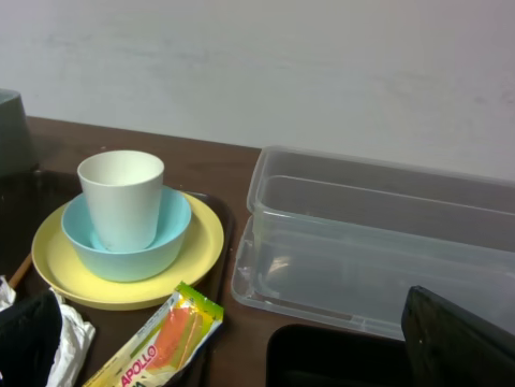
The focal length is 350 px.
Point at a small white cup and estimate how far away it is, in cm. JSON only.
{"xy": [121, 173], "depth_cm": 34.4}
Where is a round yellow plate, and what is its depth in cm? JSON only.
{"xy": [100, 294], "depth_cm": 30.1}
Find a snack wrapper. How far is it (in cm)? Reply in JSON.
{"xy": [157, 354], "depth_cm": 24.6}
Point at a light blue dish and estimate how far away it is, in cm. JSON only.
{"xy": [116, 267], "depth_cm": 30.0}
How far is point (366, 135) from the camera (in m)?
0.56
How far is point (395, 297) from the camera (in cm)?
28.3
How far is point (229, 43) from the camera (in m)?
0.54
